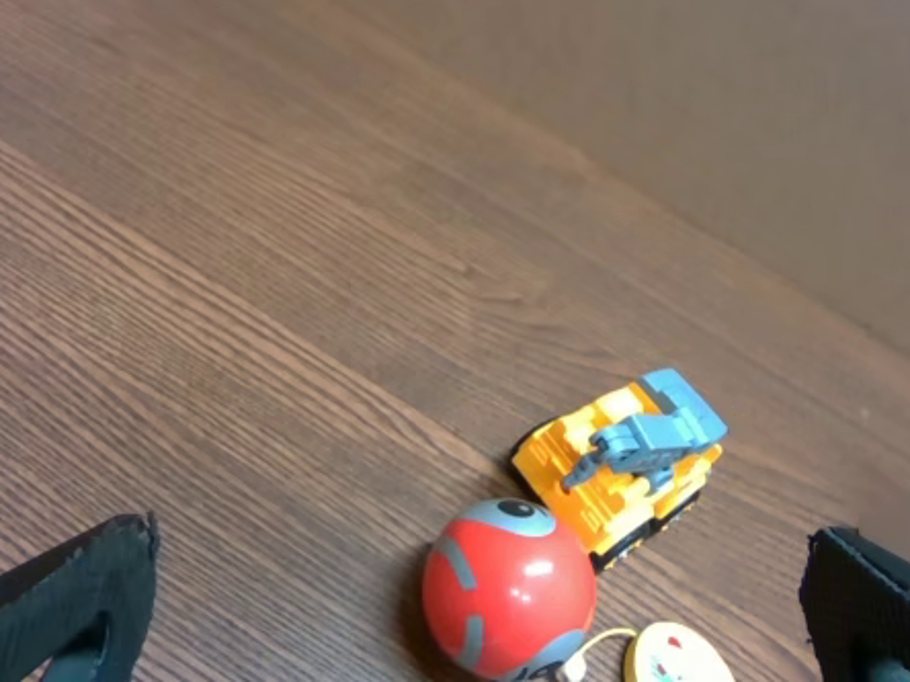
Sideways move to line up with the red ball, please.
Answer: Right: 8mm.
The red ball is how far from the camera?
Answer: 203mm.
Determine whether the yellow toy truck is positioned to the right of the gripper in the frame. Answer yes or no.
Answer: Yes.
Along the gripper's pointing direction, would the yellow toy truck lie beyond a 160mm advance? Answer yes or no.
Answer: No.
